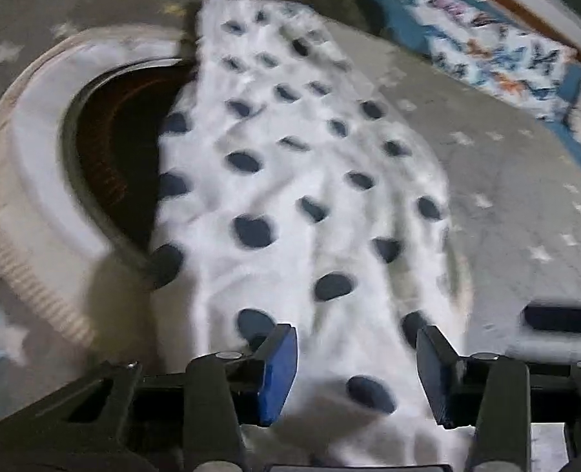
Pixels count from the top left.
**Question:** Tell me the distance from the camera to pixel (168,17).
**Answer:** approximately 0.379 m

**Question:** Tell me the distance from the camera to pixel (167,305).
**Answer:** approximately 0.163 m

**Question:** Tell me the distance from the camera to pixel (347,223).
**Answer:** approximately 0.261 m

**Question:** Tell me the distance from the camera to pixel (132,156).
**Answer:** approximately 0.246 m

**Question:** Tell me the distance from the camera to pixel (488,16).
**Answer:** approximately 2.030 m

**Question:** Tell me the distance from the camera to pixel (348,421).
**Answer:** approximately 0.150 m

